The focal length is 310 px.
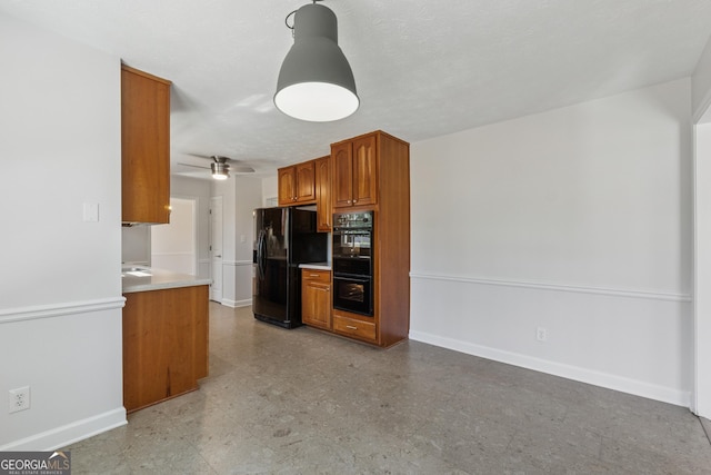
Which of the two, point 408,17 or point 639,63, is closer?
point 408,17

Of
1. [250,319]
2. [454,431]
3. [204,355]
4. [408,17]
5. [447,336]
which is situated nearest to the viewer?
[408,17]

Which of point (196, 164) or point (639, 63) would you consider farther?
point (196, 164)

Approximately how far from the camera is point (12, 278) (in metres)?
1.69

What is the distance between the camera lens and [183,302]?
2.42 metres

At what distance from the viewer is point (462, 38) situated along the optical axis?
187 cm

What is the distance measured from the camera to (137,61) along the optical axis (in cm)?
209

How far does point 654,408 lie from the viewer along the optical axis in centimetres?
229

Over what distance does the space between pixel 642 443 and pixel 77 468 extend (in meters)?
3.25

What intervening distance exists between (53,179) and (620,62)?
3720mm

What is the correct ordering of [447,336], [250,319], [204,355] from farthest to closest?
[250,319], [447,336], [204,355]

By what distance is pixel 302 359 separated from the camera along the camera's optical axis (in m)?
3.18

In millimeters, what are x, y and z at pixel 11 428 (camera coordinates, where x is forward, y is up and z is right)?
(1686, -1041, -1874)

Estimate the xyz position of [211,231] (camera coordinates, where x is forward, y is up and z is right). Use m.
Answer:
(6.28, 0.11, -2.92)

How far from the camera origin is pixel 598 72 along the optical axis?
226 centimetres

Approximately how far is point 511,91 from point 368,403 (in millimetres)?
2723

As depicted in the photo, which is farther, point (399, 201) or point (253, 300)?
point (253, 300)

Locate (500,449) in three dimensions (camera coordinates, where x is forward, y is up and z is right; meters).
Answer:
(1.83, -1.26, 0.86)

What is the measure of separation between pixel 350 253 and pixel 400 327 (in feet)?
3.57

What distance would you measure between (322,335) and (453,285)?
179 centimetres

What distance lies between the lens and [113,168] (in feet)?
6.64

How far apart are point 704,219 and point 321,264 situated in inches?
153

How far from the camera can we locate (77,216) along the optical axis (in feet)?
6.21
